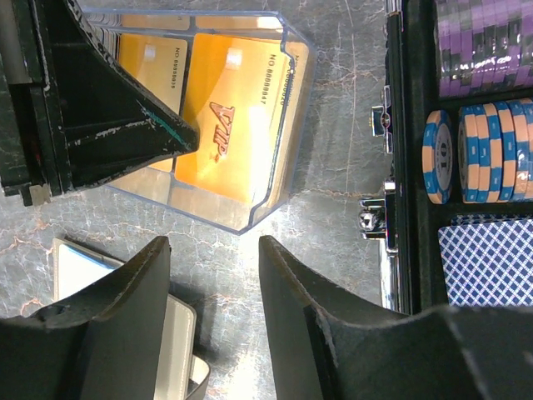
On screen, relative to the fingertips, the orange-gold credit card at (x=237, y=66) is higher.
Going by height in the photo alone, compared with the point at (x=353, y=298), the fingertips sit higher.
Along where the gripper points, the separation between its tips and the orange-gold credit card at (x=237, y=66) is 0.10 m.
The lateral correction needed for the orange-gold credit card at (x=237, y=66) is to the right.
